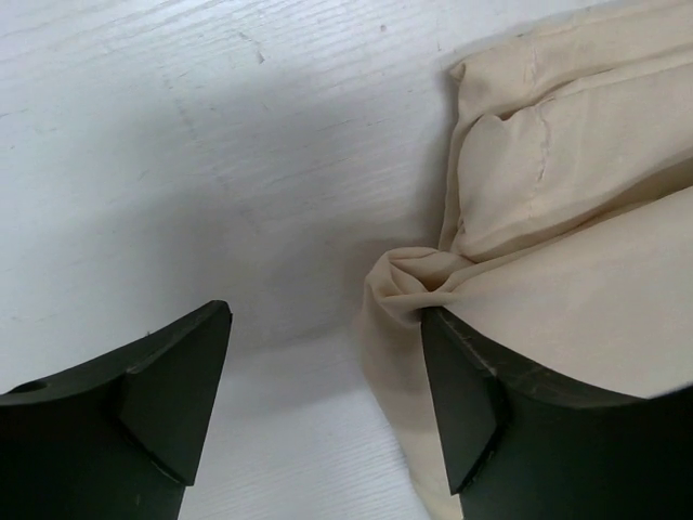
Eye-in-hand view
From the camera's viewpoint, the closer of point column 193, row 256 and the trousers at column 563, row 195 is the trousers at column 563, row 195.
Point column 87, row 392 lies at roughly 7.1 cm from the camera.
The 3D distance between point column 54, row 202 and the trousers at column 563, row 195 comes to 18.2 cm.
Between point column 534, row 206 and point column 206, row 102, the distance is 11.9 cm.
